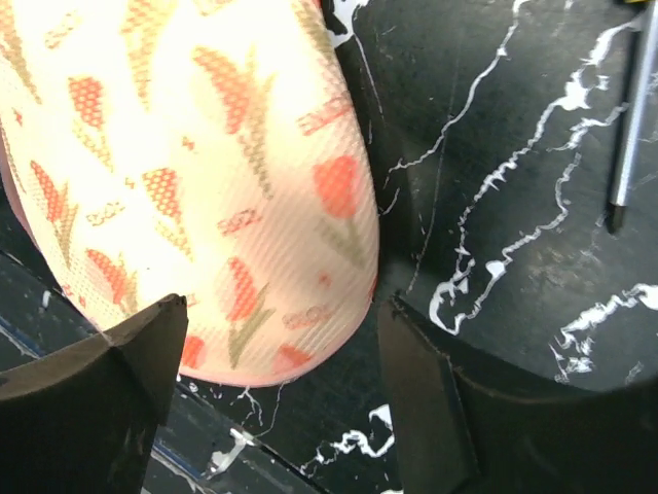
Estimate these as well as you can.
Give the depth of the spot at (121, 205) relative to the camera. [millimeters]

186 millimeters

Farther one, the spot at (649, 34) or the spot at (584, 449)?

The spot at (649, 34)

What's the additional depth of the spot at (580, 322) compared with the spot at (219, 109), in millimeters?

29 millimeters

How far does the spot at (550, 155) lie from the point of view of this shot, in millimeters?

166 millimeters

Is the spot at (416, 219) more than 100 millimeters from where the picture was taken? (yes/no)

Yes

How distant is the spot at (121, 205) from the spot at (580, 322), in millimeters?

195 millimeters

